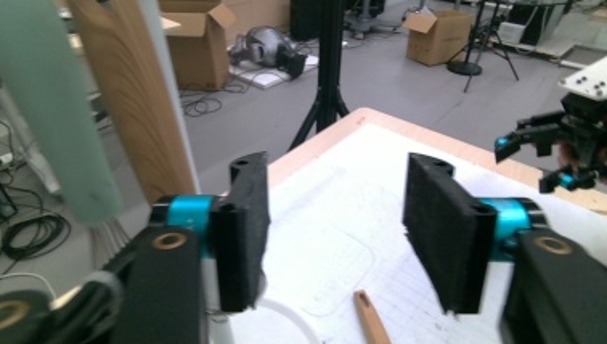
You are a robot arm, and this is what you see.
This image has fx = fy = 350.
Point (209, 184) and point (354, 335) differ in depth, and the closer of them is point (354, 335).
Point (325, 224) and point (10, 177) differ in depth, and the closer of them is point (325, 224).
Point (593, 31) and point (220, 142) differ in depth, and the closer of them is point (220, 142).
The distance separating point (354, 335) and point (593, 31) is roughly 4.39 m.
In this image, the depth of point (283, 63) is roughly 2.66 m.
